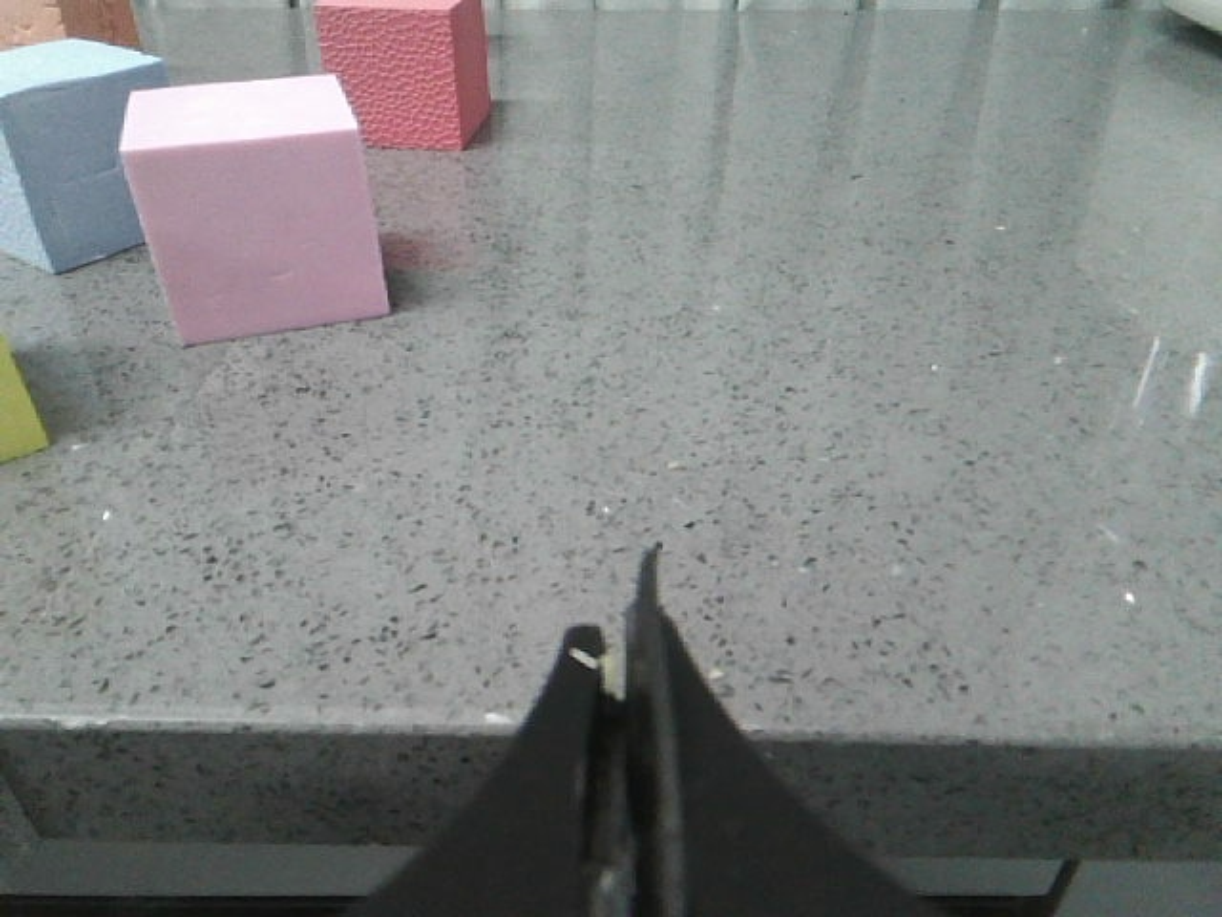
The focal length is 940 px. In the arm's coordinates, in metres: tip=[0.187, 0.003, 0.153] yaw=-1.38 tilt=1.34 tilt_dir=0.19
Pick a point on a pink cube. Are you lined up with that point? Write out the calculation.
Pink cube: at (258, 203)
Spot straight below the gripper: (640, 912)
Gap right in the picture ~ -0.100 m
Gap up in the picture ~ 0.181 m
Picture right, in the arm's axes = (cos(yaw), sin(yaw)) = (cos(-1.38), sin(-1.38)) = (0.190, -0.982)
Picture up, in the arm's axes = (-sin(yaw), cos(yaw)) = (0.982, 0.190)
Move = gap right * picture right + gap up * picture up = -0.100 * (0.190, -0.982) + 0.181 * (0.982, 0.190) = (0.159, 0.133) m
Target = tip + move = (0.187, 0.003) + (0.159, 0.133) = (0.346, 0.136) m
Distance to move = sqrt(0.159**2 + 0.133**2) = 0.207 m
Lined up (within 0.02 m)? 0.207 >= 0.02, so no
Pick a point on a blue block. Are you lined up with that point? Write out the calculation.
Blue block: at (69, 153)
Spot straight below the gripper: (640, 912)
Gap right in the picture ~ -0.181 m
Gap up in the picture ~ 0.238 m
Picture right, in the arm's axes = (cos(yaw), sin(yaw)) = (cos(-1.38), sin(-1.38)) = (0.190, -0.982)
Picture up, in the arm's axes = (-sin(yaw), cos(yaw)) = (0.982, 0.190)
Move = gap right * picture right + gap up * picture up = -0.181 * (0.190, -0.982) + 0.238 * (0.982, 0.190) = (0.199, 0.223) m
Target = tip + move = (0.187, 0.003) + (0.199, 0.223) = (0.386, 0.226) m
Distance to move = sqrt(0.199**2 + 0.223**2) = 0.299 m
Lined up (within 0.02 m)? 0.299 >= 0.02, so no
